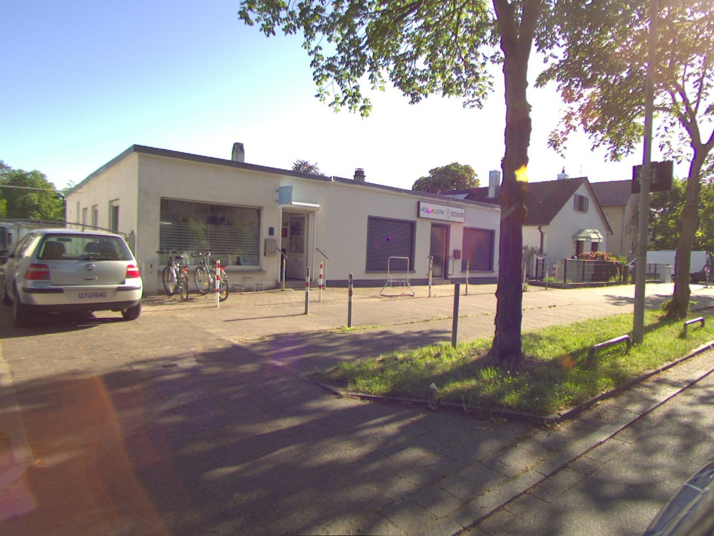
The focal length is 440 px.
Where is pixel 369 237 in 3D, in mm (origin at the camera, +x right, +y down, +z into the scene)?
(419, -1038, 15583)

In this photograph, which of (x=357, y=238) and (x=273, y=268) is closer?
(x=273, y=268)

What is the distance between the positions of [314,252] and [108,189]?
628cm

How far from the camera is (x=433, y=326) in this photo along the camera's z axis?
8.19m

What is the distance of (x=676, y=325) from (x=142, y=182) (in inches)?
482

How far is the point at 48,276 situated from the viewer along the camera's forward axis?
617 centimetres

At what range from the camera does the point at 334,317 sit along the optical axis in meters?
8.67

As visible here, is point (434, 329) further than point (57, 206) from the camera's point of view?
No

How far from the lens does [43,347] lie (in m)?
5.31

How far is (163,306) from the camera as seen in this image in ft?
28.9

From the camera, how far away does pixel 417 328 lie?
25.7 feet

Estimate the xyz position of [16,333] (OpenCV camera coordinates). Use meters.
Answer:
(-4.68, 0.87, 5.93)

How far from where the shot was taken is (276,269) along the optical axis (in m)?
13.1

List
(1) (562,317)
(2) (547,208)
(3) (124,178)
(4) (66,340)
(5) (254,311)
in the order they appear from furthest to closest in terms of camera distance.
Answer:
(2) (547,208), (3) (124,178), (1) (562,317), (5) (254,311), (4) (66,340)

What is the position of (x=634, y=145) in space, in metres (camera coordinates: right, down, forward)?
(7.99, -3.40, 13.06)

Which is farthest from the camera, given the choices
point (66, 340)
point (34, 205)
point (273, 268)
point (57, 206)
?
point (34, 205)

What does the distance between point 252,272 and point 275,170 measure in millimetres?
2923

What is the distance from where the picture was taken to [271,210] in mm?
12882

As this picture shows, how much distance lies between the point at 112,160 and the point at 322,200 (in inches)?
238

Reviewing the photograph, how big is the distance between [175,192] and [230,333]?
580 centimetres

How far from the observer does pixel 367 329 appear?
7692mm

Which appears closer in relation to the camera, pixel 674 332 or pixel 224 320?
pixel 224 320

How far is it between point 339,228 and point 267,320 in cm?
713
